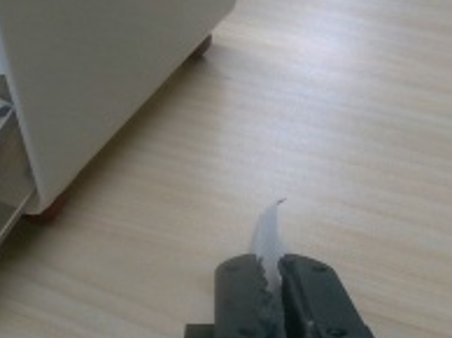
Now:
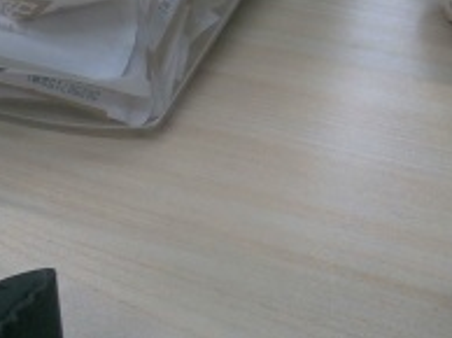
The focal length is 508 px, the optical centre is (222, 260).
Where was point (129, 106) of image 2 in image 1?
out of view
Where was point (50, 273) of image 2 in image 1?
on the gripper
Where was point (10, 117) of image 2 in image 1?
out of view
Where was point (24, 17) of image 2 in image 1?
out of view
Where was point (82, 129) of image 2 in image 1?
out of view
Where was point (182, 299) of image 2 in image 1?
out of view
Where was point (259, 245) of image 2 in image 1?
out of view
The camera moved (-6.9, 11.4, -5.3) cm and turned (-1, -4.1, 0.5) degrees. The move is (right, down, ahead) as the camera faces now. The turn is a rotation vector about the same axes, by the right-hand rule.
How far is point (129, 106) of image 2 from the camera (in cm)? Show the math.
Same point in image 1: out of view, so can't triangulate
Depth ≈ 14.1 cm
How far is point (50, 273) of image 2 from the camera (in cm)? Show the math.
Same point in image 1: it moves with the camera, so can't triangulate
Depth ≈ 8.4 cm
